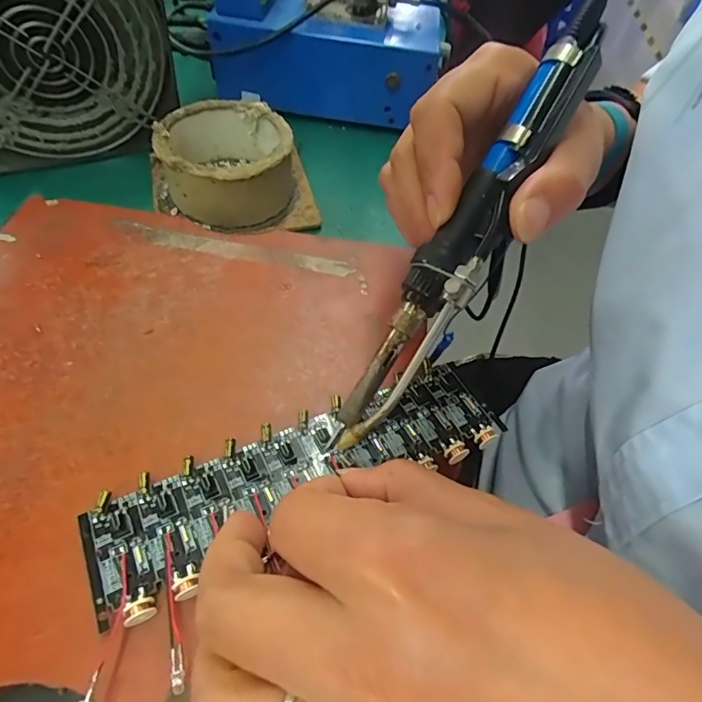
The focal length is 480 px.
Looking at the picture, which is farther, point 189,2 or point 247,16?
point 189,2

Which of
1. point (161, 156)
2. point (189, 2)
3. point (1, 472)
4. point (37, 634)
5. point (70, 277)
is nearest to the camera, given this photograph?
point (37, 634)

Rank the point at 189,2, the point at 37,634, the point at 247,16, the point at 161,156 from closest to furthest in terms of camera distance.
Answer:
1. the point at 37,634
2. the point at 161,156
3. the point at 247,16
4. the point at 189,2

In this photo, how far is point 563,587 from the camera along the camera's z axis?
0.343ft

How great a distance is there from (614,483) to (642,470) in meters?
0.020

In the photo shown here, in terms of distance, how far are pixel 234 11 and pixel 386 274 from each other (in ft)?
0.839

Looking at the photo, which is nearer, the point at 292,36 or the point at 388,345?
the point at 388,345

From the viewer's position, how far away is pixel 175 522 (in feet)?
0.574

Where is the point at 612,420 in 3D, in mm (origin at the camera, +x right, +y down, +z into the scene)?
(117, 31, 215)

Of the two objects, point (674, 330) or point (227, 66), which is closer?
point (674, 330)

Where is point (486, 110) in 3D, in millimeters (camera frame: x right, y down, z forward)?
(54, -96, 191)

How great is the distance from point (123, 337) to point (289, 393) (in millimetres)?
82

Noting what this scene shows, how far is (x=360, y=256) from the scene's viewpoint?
0.271m

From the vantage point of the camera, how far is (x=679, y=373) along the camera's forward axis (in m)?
0.186

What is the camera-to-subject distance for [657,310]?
7.81 inches

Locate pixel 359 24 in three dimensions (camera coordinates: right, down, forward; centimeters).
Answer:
(0.7, -25.6, 37.7)

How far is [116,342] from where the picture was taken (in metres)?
0.222

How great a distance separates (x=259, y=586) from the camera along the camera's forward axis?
12.4cm

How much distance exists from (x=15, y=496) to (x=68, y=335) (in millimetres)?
75

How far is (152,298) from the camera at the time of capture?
0.239m

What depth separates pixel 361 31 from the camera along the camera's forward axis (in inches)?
14.55

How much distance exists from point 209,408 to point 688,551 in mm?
191

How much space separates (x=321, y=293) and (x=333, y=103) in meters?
0.233
